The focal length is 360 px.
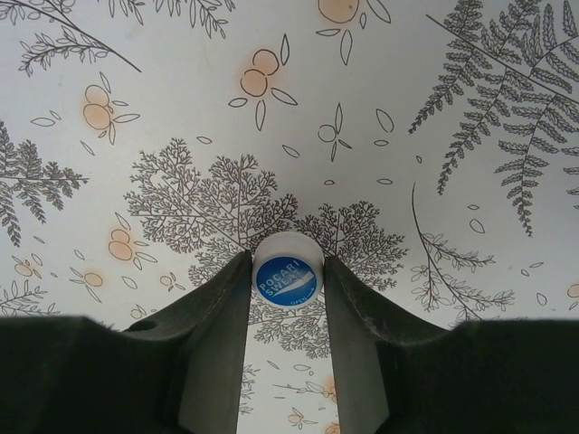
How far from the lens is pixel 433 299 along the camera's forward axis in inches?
6.40

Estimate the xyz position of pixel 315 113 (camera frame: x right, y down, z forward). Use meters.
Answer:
(0.009, -0.037, 0.128)

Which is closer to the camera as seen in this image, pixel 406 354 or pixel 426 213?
pixel 406 354

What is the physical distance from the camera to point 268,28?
117mm

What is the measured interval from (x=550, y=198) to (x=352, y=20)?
102 mm

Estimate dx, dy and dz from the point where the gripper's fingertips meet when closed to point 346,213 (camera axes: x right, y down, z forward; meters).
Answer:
(0.024, -0.020, -0.004)

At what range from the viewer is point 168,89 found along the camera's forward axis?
0.417 feet

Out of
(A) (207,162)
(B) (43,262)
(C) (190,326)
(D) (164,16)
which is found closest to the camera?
(C) (190,326)

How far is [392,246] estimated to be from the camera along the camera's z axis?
0.496ft

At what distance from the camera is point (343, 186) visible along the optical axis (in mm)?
140

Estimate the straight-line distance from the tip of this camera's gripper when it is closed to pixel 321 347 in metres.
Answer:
0.060

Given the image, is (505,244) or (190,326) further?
(505,244)

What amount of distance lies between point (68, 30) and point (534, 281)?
208 mm

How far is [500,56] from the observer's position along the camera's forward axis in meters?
0.116

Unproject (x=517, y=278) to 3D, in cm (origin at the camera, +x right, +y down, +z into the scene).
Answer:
(9.9, 2.7, 15.5)

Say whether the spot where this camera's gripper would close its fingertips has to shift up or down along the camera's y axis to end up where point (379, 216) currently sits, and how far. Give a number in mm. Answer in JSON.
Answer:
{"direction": "up", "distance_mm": 19}

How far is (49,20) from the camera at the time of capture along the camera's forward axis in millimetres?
119

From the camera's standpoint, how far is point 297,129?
13.1cm

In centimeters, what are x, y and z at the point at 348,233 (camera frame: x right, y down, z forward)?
(2.4, 0.8, 15.0)

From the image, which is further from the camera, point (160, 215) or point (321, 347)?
point (321, 347)

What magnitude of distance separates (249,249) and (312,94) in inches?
2.75

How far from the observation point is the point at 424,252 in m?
0.152

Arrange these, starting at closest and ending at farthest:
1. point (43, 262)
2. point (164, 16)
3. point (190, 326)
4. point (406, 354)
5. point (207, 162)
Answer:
point (406, 354)
point (190, 326)
point (164, 16)
point (207, 162)
point (43, 262)

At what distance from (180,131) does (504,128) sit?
11.8 cm

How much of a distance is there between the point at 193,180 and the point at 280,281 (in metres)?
0.053

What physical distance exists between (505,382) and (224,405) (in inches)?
2.94

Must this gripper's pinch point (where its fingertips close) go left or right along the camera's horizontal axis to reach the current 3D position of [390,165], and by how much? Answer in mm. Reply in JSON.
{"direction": "right", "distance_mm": 39}
